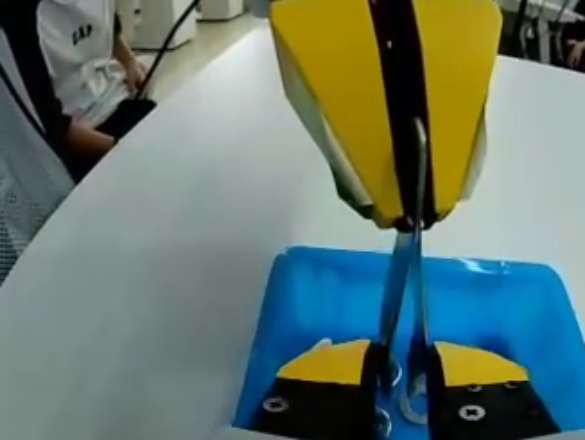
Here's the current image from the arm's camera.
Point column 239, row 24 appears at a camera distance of 3.719 m.
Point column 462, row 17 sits 0.066 m from the camera.
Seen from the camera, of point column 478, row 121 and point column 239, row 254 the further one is point column 239, row 254.
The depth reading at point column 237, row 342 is 0.185 m.
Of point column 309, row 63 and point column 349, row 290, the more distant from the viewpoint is point column 349, row 290.
